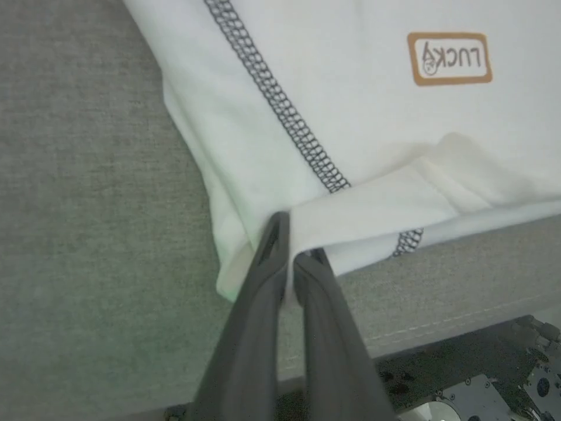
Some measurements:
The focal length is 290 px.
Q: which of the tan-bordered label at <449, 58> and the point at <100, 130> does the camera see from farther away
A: tan-bordered label at <449, 58>
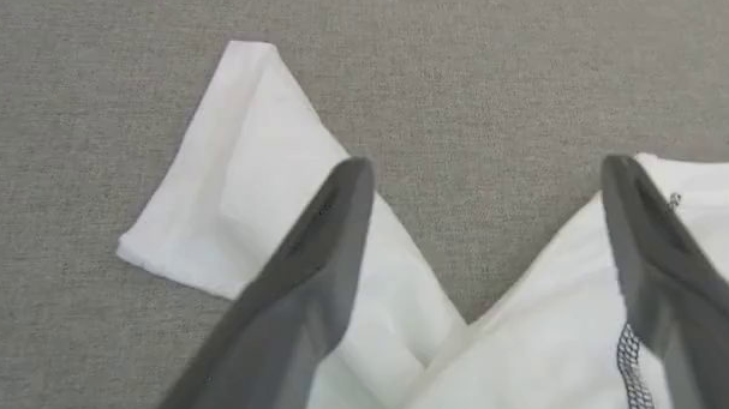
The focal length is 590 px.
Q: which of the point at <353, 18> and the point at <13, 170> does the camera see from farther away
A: point at <353, 18>
